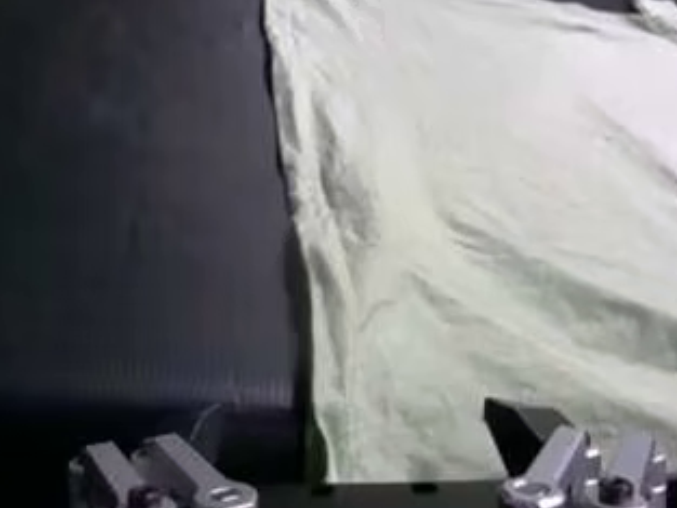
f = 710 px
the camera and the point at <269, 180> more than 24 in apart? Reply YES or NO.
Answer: NO
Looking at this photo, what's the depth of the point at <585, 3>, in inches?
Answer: roughly 25.2 in
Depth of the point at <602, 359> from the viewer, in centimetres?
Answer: roughly 29.5 cm
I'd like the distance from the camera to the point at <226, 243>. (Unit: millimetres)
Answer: roughly 293 mm
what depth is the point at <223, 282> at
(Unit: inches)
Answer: roughly 10.8 in
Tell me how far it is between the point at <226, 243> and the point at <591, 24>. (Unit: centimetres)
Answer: roughly 42.7 cm
